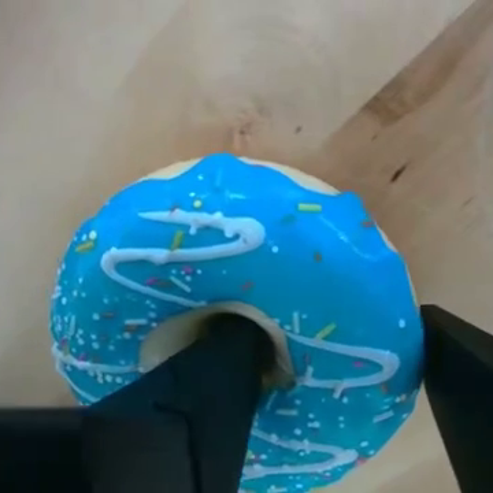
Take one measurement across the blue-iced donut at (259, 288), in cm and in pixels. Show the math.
Physical span: about 8.2 cm
Edge pixels: (84, 221), (411, 411)
Span in the image = sqrt((411 - 84)^2 + (411 - 221)^2) = 378 px
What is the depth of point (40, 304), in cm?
14.4
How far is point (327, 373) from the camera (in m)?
0.092
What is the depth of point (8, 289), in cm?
14.4
